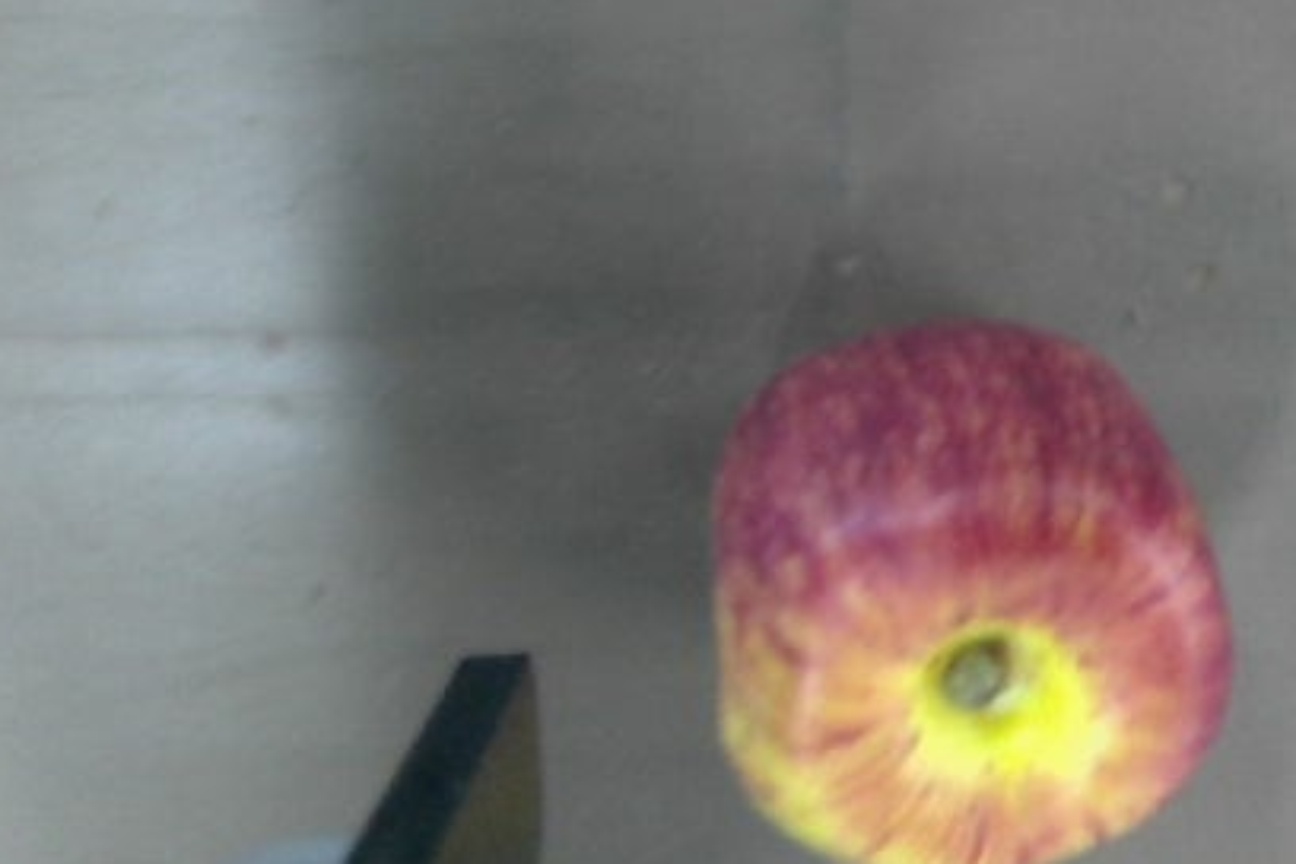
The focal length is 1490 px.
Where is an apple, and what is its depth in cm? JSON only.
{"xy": [976, 652], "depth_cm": 17.4}
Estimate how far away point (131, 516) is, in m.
0.23
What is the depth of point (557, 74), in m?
0.21
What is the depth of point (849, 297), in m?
0.22
